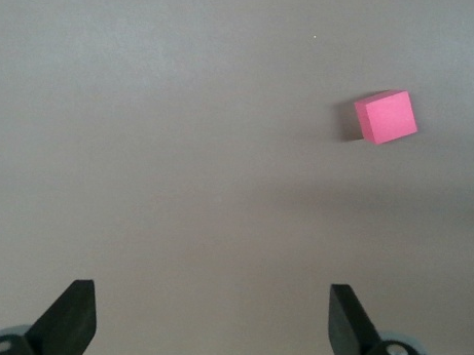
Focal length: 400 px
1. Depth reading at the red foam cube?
About 54.4 centimeters.
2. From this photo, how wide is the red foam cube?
About 7.1 centimeters.
